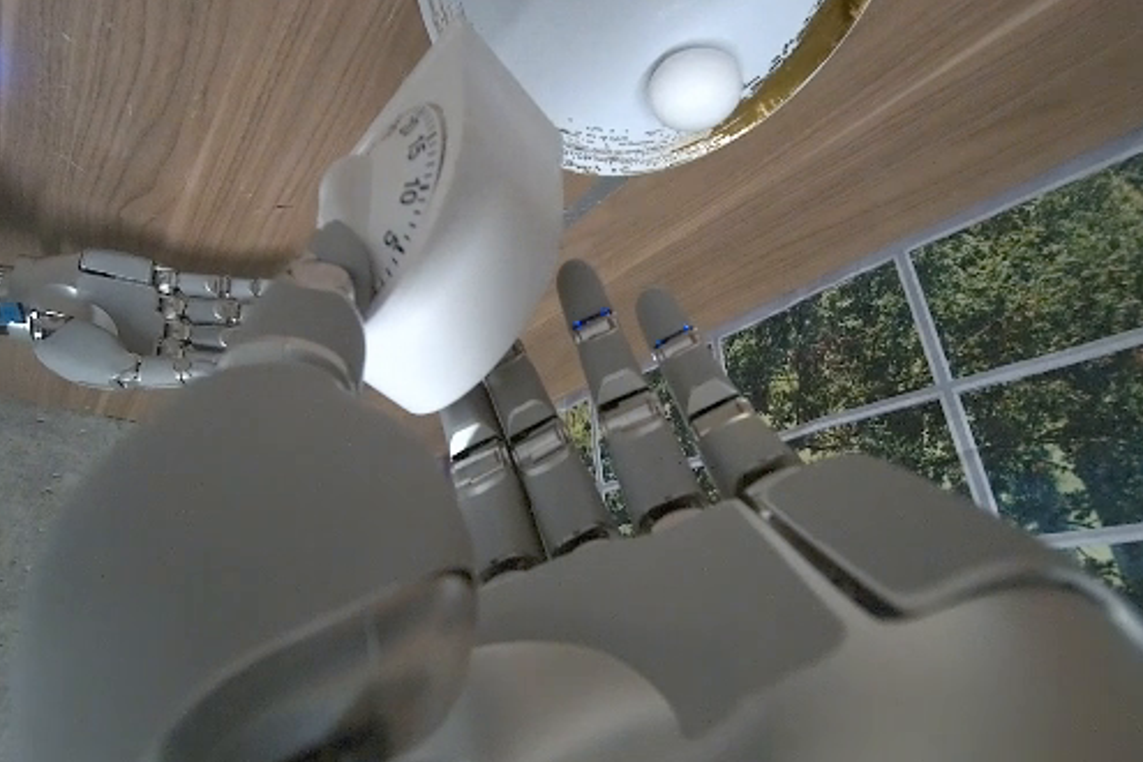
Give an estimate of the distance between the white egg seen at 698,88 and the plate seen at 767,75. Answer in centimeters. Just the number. 6.2
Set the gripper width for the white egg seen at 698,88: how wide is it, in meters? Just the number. 0.060
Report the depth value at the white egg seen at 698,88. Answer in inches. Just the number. 12.6
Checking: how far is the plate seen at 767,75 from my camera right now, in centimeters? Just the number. 34.3
